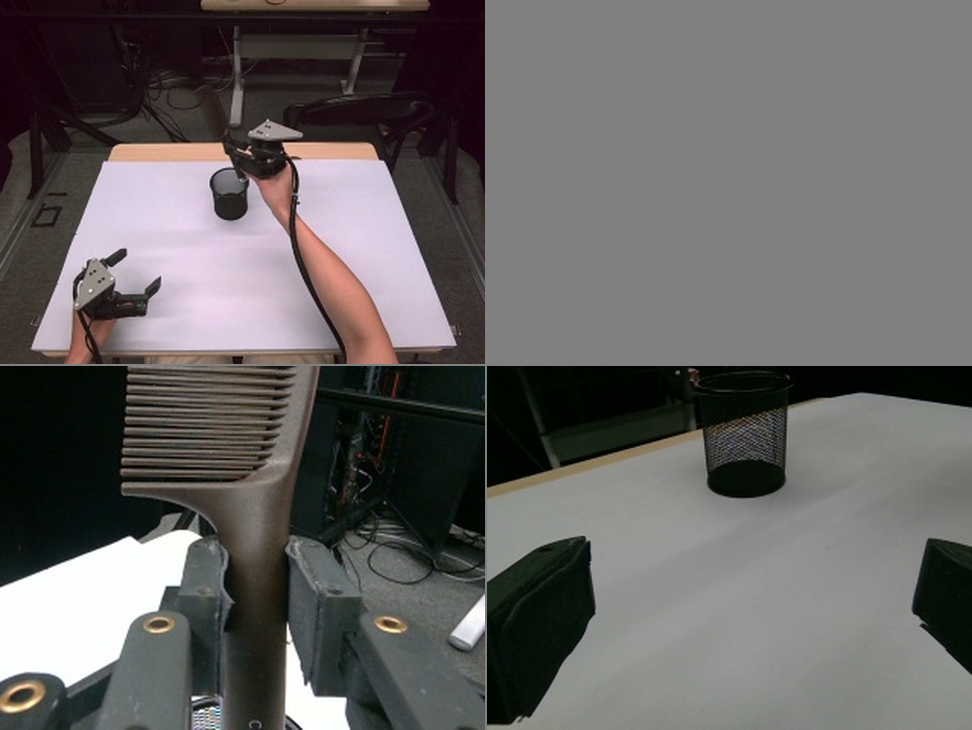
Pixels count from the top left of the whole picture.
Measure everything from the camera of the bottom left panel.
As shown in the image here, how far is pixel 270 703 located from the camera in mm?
109

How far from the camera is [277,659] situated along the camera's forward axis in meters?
0.107

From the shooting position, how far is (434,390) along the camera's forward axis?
4.864 feet

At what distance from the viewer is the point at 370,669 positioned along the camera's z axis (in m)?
0.066

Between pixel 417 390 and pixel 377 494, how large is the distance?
0.522m

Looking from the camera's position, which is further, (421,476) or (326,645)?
(421,476)

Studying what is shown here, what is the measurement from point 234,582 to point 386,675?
48 millimetres

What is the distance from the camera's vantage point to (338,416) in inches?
59.11

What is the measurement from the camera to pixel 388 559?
65.92 inches

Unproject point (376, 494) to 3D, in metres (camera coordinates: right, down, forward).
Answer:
(0.683, -0.271, 1.935)

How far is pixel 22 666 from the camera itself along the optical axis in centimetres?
32.9

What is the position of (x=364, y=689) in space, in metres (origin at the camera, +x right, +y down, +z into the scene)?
(0.023, 0.027, 0.071)

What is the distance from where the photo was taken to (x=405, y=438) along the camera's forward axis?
1.720 m

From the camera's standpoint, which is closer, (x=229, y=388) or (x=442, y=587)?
(x=229, y=388)

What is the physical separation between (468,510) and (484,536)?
13.0 centimetres

